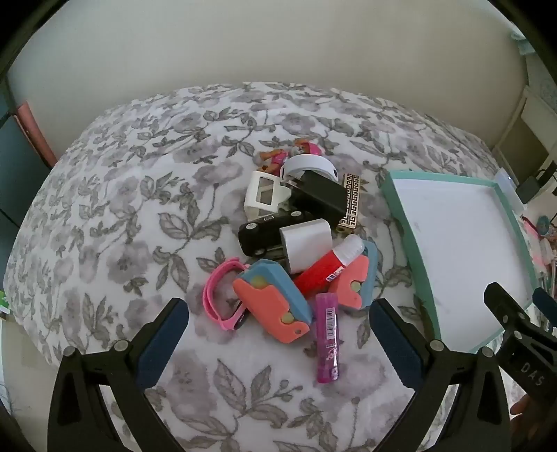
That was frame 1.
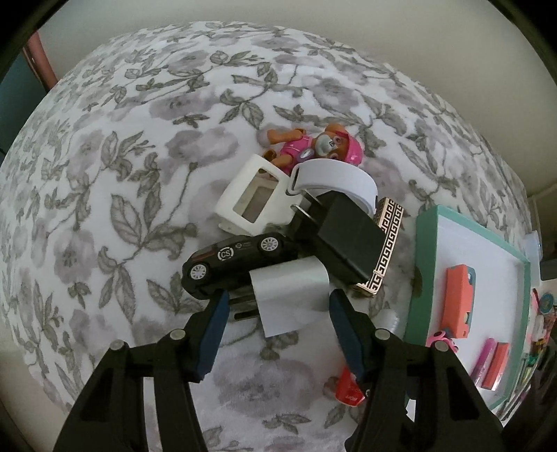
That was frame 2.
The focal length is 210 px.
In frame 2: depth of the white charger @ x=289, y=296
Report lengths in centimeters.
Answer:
11.2 cm.
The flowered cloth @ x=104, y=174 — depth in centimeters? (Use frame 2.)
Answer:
15.3 cm.
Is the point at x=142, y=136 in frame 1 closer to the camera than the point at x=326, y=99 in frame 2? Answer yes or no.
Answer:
No.
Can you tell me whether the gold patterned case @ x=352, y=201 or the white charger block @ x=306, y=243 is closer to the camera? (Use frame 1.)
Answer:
The white charger block.
